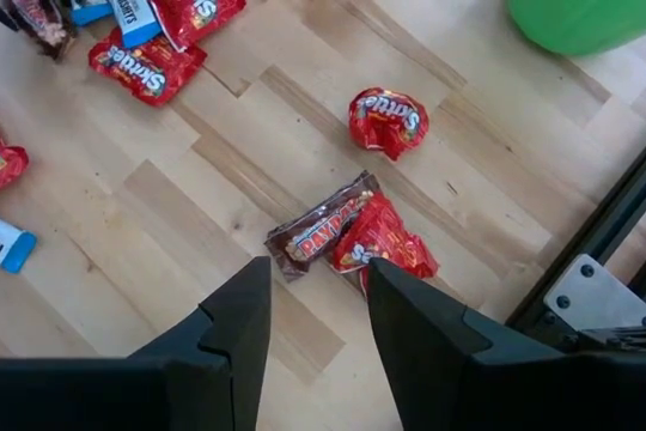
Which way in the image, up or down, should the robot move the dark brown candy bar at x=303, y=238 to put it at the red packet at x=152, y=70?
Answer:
up
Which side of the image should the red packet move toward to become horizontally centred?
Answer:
right
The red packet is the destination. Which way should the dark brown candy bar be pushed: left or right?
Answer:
left
